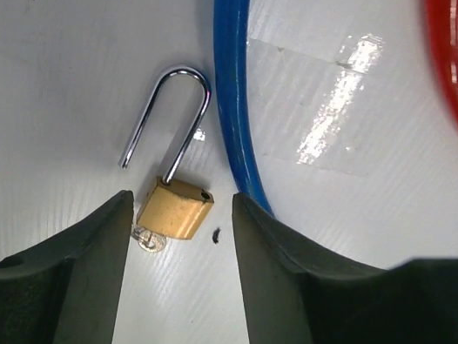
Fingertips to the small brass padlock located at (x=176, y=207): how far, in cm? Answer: About 1.0 cm.
